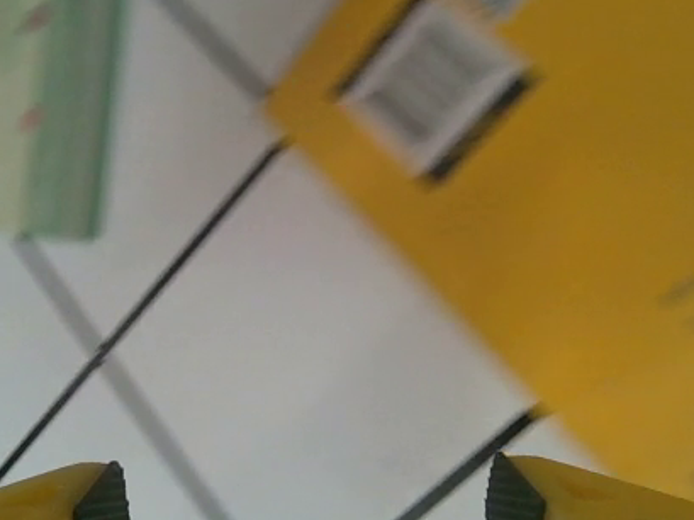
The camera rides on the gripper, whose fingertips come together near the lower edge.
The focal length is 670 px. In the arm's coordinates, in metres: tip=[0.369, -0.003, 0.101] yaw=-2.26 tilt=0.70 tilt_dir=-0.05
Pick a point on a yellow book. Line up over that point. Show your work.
Yellow book: at (569, 87)
Going straight down, the gripper lands at: (461, 406)
Error right in the image ~ 0.031 m
Error up in the image ~ 0.074 m
Image right, in the arm's axes = (cos(yaw), sin(yaw)) = (cos(-2.26), sin(-2.26)) = (-0.636, -0.772)
Image up, in the arm's axes = (-sin(yaw), cos(yaw)) = (0.772, -0.636)
Move = error right * image right + error up * image up = 0.031 * (-0.636, -0.772) + 0.074 * (0.772, -0.636) = (0.037, -0.071) m
Target = tip + move = (0.369, -0.003) + (0.037, -0.071) = (0.406, -0.074) m
Distance to move = sqrt(0.037**2 + (-0.071)**2) = 0.080 m
Lined up to begin with (within 0.02 m)? 0.080 >= 0.02, so no
